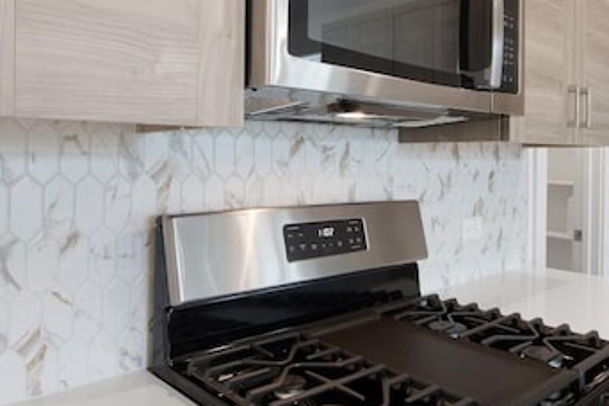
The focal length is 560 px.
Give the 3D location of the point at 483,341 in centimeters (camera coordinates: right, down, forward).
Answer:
(39, 29, 122)

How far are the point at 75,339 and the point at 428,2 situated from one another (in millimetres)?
915

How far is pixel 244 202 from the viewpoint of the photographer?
49.4 inches

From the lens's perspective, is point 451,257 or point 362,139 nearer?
point 362,139

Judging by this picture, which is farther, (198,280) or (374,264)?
(374,264)

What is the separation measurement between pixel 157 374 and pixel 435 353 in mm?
539

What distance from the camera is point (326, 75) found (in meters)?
0.90

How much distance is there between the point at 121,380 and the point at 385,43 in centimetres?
78

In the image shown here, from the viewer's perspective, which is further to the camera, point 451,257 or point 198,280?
point 451,257

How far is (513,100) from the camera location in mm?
1310

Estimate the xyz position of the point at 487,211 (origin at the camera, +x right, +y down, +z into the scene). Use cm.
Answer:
(63, 2, 192)

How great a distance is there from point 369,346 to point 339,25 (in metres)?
0.66

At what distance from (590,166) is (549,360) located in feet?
6.53

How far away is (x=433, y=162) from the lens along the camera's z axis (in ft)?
5.60

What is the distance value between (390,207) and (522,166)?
2.72 feet

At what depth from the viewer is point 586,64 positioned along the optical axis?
1.61 m

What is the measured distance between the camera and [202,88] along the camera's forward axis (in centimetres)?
82

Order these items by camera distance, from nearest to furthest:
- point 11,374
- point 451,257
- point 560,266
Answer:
point 11,374, point 451,257, point 560,266

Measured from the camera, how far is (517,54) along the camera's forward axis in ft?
4.34

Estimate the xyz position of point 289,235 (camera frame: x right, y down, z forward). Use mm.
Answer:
(-31, 69, 1255)

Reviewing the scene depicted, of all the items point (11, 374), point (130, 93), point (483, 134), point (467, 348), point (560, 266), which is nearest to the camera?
point (130, 93)

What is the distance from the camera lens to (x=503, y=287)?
181 centimetres
